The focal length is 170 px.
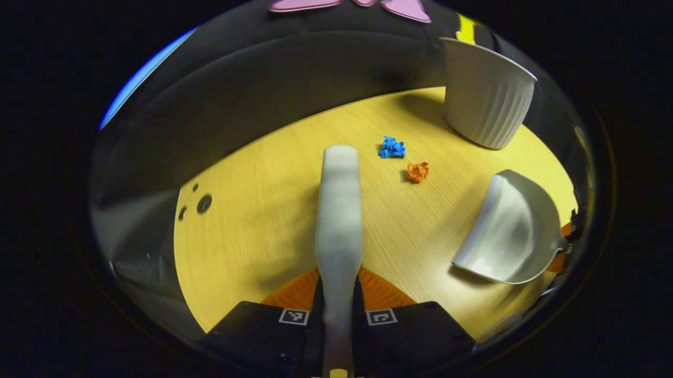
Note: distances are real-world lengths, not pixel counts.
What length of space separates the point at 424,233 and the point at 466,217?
77mm

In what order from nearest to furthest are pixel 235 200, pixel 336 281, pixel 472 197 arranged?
pixel 336 281, pixel 472 197, pixel 235 200

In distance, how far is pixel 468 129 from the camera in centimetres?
24.2

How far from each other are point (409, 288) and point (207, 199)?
1.440 feet

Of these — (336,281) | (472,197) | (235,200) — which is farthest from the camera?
(235,200)

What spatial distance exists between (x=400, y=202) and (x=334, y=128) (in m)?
0.230

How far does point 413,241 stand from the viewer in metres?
0.195

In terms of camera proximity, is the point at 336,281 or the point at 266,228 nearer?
the point at 336,281

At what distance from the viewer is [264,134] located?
386 millimetres

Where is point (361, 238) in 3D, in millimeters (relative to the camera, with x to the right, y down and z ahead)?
(20, 40, 122)

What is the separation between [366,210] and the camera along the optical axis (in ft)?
0.766

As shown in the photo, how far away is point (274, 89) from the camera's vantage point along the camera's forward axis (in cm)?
28.1

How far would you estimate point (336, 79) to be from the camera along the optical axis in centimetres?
31.2

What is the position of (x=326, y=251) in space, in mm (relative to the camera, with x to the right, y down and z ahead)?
(-6, 48, 113)

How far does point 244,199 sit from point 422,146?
1.179 feet

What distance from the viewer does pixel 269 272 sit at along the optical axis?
0.671ft

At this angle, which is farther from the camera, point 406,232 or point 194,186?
point 194,186

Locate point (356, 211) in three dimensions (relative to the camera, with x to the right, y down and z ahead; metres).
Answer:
(0.016, 0.018, 0.130)

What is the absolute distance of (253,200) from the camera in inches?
11.12

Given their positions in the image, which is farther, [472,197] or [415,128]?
[415,128]

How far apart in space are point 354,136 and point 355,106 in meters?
0.138

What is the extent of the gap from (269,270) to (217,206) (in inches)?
7.98

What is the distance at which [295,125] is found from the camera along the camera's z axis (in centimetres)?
38.3
